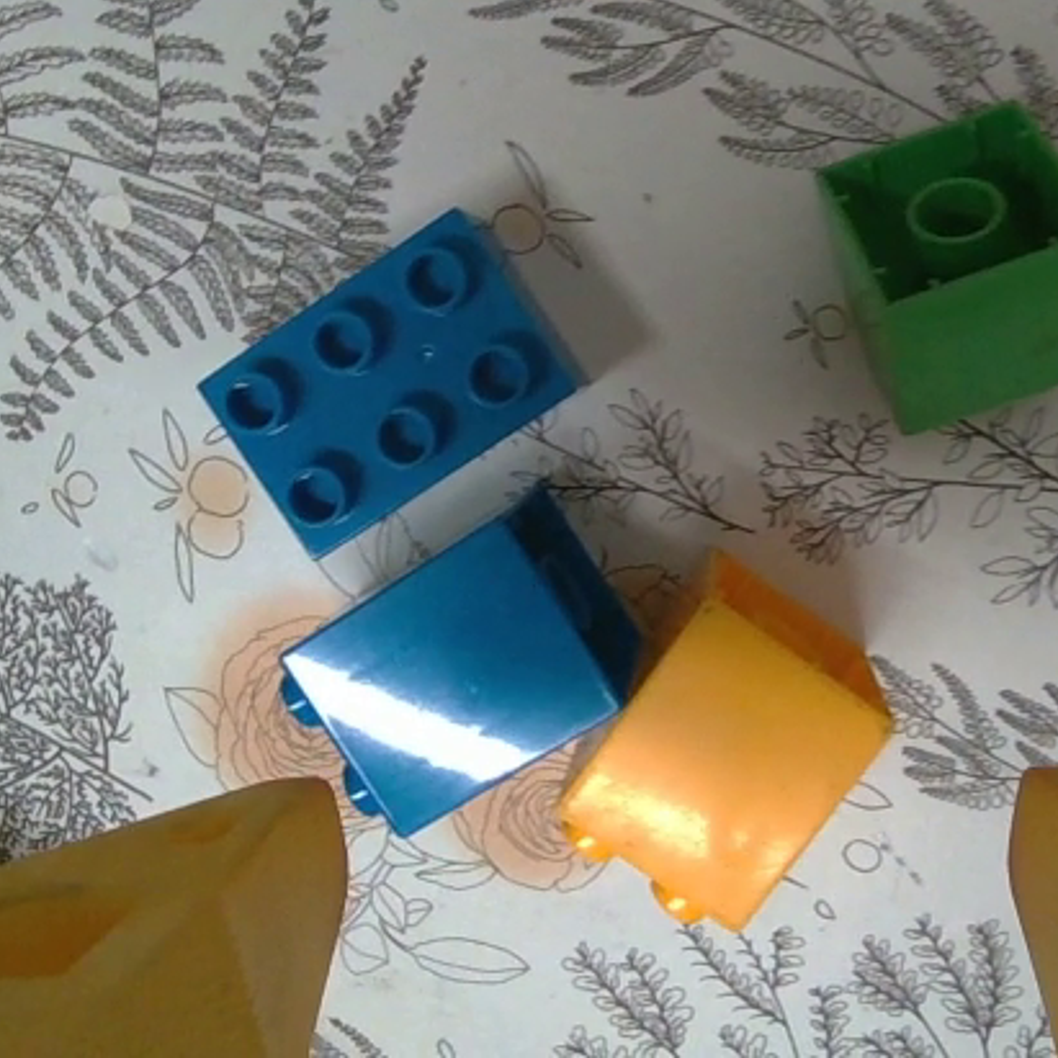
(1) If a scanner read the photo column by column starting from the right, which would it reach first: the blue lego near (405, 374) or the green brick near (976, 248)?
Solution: the green brick
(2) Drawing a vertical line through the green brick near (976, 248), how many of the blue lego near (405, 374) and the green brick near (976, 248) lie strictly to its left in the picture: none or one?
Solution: one
